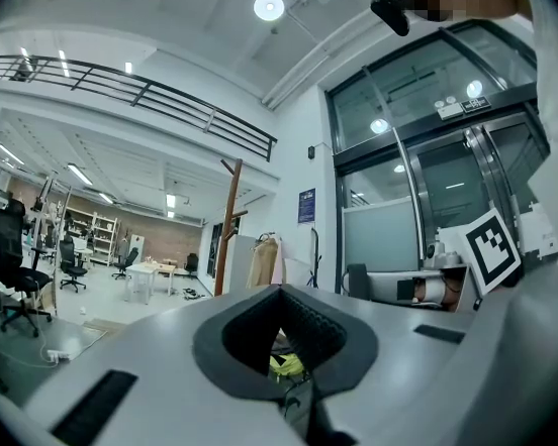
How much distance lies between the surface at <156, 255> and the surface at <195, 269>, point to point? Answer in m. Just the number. 1.91
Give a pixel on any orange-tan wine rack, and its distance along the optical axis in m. No orange-tan wine rack visible
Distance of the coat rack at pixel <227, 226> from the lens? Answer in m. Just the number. 0.67
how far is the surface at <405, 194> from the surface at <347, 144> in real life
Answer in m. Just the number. 1.27
